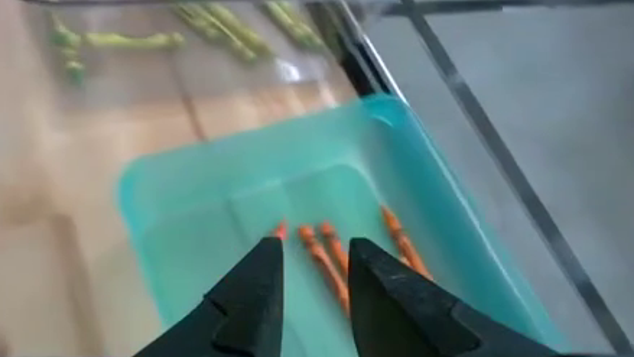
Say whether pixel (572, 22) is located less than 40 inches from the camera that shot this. No
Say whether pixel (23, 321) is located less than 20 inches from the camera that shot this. Yes
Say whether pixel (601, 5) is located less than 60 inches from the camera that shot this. No
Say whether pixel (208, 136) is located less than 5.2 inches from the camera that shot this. No
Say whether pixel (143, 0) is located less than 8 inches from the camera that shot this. No
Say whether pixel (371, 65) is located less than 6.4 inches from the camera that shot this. No
